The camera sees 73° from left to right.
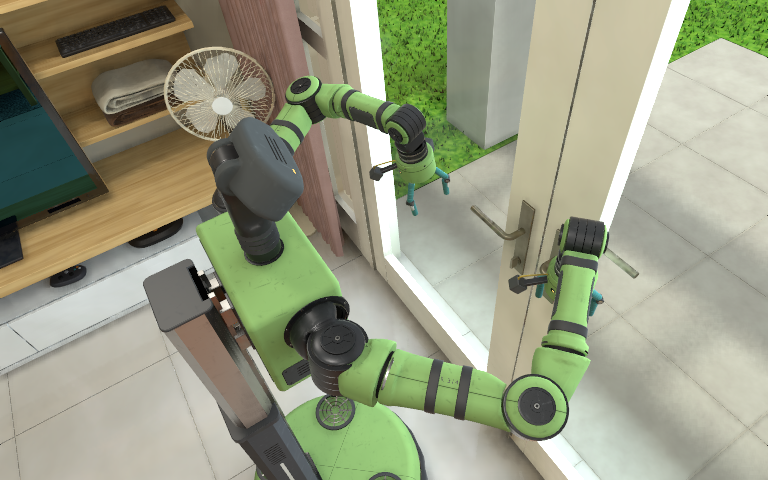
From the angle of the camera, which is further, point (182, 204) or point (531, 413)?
point (182, 204)

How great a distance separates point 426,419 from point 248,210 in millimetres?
1439

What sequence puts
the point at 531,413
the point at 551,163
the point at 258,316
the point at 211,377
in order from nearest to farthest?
the point at 531,413 < the point at 258,316 < the point at 211,377 < the point at 551,163

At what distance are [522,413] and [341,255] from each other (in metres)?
1.802

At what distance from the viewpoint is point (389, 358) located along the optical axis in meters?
0.789

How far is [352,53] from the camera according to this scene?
1.581 meters

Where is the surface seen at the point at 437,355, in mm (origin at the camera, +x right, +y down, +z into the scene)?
(221, 477, 2159)

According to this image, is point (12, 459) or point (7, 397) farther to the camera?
point (7, 397)

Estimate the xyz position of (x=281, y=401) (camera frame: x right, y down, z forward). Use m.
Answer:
(-0.409, 0.644, 2.084)

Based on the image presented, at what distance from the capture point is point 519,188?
44.63 inches

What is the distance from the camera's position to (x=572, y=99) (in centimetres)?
88.0

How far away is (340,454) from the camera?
1.690 meters

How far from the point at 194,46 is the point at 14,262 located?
119.5 cm

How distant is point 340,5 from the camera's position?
150.2 cm

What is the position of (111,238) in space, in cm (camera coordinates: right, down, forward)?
(-111.2, -0.6, 213.3)

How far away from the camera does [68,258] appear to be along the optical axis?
2.084 meters

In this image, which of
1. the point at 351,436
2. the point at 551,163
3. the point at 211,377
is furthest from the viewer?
the point at 351,436

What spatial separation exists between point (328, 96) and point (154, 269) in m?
1.583

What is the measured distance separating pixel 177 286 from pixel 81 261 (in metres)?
1.546

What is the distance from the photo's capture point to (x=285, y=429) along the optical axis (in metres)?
1.212

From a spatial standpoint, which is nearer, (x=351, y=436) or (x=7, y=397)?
(x=351, y=436)

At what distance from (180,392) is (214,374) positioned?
1378mm

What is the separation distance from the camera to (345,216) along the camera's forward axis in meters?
2.516
